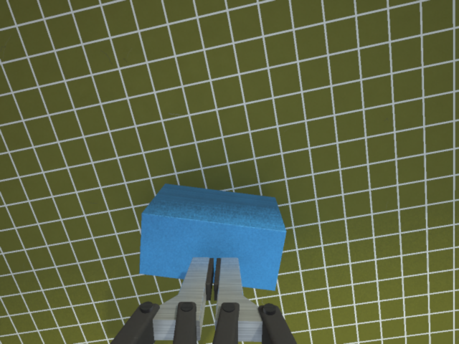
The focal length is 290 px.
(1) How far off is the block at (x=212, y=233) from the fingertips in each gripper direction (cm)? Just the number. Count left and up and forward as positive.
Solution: [0.2, 1.4, 0.7]
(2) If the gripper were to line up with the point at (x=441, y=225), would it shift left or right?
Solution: right
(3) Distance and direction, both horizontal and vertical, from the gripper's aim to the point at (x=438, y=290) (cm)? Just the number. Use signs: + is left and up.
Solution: [-15.8, -5.5]
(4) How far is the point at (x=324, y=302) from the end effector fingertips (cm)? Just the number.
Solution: 11.7
